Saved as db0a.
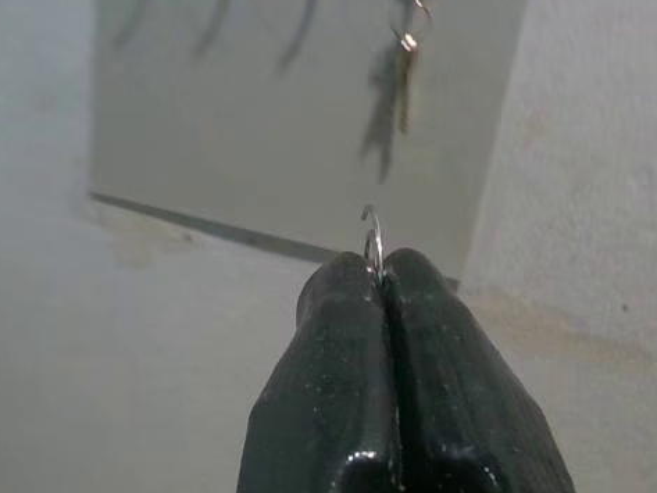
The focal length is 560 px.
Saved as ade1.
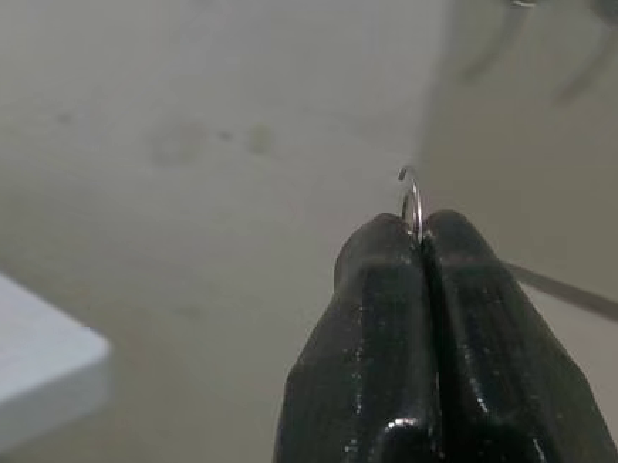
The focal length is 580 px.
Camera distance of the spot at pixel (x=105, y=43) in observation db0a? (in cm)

39.8cm

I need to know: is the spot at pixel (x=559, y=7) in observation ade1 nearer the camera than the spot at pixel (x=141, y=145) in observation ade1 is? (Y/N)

Y

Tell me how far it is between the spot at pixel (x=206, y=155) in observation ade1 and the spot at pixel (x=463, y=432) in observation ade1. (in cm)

47.3cm

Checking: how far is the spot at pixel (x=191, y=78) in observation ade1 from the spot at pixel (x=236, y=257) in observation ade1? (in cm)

16.1cm

